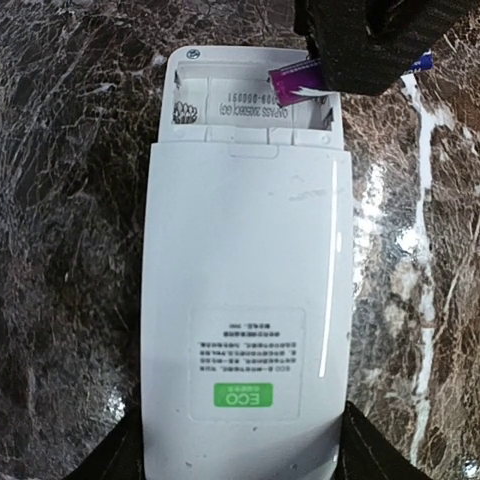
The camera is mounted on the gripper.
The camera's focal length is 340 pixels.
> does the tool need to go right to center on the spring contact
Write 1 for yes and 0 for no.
0
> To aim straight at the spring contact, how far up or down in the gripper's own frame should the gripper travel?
8.3 cm up
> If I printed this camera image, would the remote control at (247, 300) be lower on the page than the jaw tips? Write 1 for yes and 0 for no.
0
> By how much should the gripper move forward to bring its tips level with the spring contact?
Approximately 3.9 cm
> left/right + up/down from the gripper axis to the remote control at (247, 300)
0.1 cm right, 4.0 cm up
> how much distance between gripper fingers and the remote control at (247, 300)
Approximately 4.1 cm
